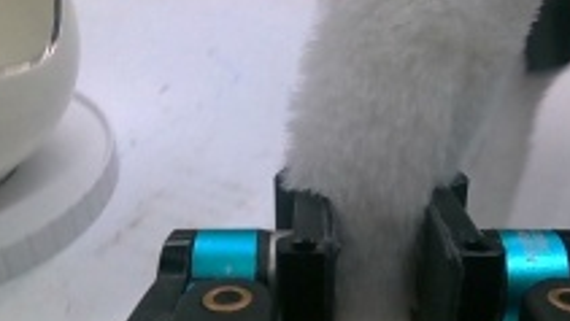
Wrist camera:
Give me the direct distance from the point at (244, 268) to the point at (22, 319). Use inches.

6 inches or so.

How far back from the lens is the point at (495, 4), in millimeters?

Looks like 124 millimeters.

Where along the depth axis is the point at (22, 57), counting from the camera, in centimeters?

25 centimeters.

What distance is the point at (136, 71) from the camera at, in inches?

16 inches.

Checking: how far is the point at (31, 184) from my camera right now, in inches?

10 inches, roughly.

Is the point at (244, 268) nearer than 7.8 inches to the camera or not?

yes

